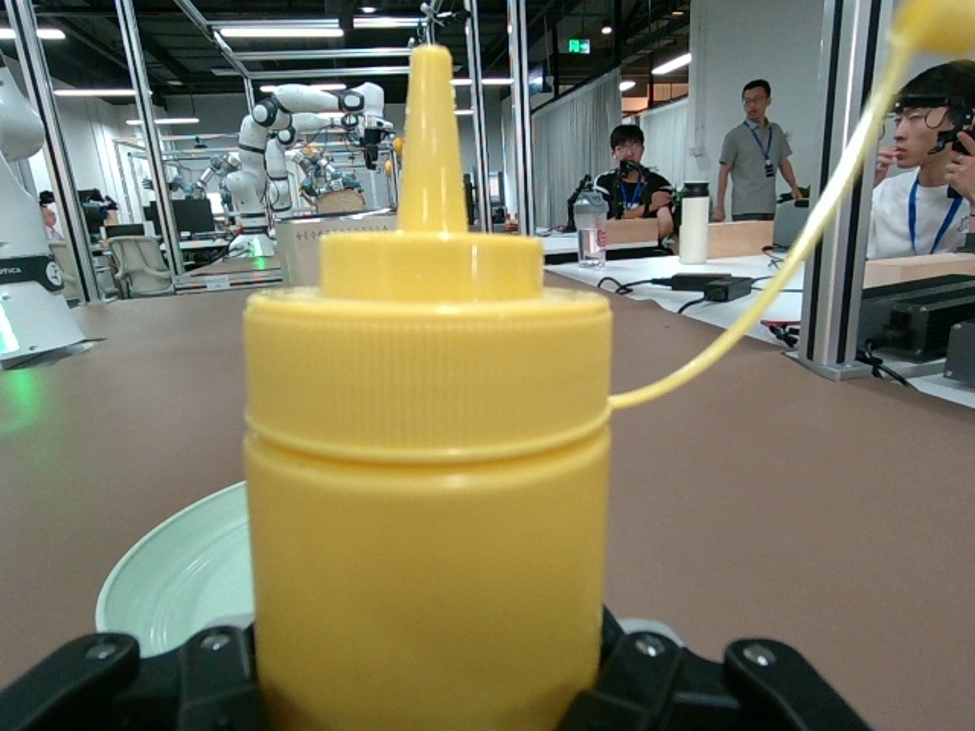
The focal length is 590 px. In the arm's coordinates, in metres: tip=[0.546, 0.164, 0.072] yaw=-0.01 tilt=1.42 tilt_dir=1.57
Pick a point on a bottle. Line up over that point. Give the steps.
Bottle: at (430, 503)
Going straight down, the gripper lands: below the image
Error right in the image ≈ 0.006 m
Error up in the image ≈ -0.068 m, after correcting for the viewing angle (in raw pixels, the point is above the landing spot)
Image right, in the arm's axes = (cos(yaw), sin(yaw)) = (cos(-0.01), sin(-0.01)) = (1.000, -0.010)
Image up, in the arm's axes = (-sin(yaw), cos(yaw)) = (0.010, 1.000)
Move = error right × image right + error up × image up = 0.006 × (1.000, -0.010) + (-0.068) × (0.010, 1.000) = (0.005, -0.068) m
Target = tip + move = (0.546, 0.164) + (0.005, -0.068) = (0.551, 0.096) m
Distance to move = √(0.005² + (-0.068)²) = 0.068 m
Lined up before moving (within 0.02 m)? 0.068 ≥ 0.02, so no
